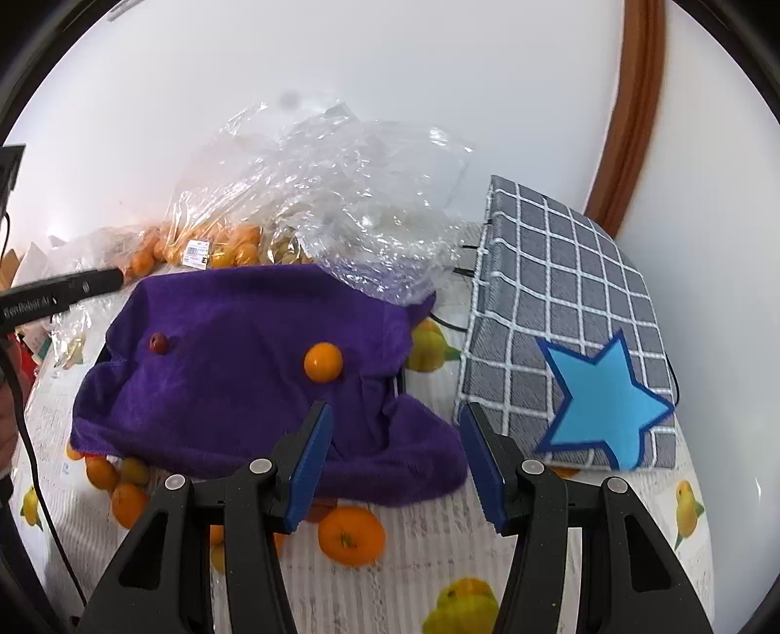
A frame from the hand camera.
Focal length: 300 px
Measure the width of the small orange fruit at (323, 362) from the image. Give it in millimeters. 33 mm
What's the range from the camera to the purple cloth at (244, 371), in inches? It's about 9.7 in away.
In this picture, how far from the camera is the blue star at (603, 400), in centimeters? Maybe 21.8 cm.
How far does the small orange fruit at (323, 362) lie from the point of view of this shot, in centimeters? 23.1 cm or so.
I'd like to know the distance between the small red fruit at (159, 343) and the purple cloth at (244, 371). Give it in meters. Close to 0.111 m.
